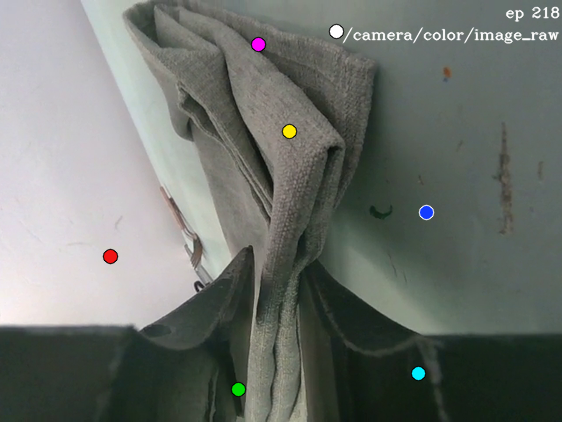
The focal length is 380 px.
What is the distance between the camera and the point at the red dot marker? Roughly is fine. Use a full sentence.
Seen from the camera, the point at the red dot marker lies at a depth of 867mm.
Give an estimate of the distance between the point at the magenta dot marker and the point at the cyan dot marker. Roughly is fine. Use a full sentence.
A string stretched from the point at the magenta dot marker to the point at the cyan dot marker would measure 123mm.
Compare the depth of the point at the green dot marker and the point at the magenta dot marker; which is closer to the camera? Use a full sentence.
Out of the point at the green dot marker and the point at the magenta dot marker, closest to the camera is the point at the green dot marker.
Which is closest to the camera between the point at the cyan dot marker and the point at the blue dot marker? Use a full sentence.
Looking at the point at the cyan dot marker and the point at the blue dot marker, the camera sits closer to the point at the cyan dot marker.
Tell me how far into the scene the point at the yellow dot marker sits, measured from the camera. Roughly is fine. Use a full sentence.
Along the camera's viewing axis, the point at the yellow dot marker is 106mm out.
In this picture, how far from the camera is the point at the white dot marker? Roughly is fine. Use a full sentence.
The distance from the camera to the point at the white dot marker is 101mm.
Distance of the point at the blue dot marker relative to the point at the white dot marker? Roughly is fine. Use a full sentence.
Measured point to point, the point at the white dot marker and the point at the blue dot marker are 54mm apart.
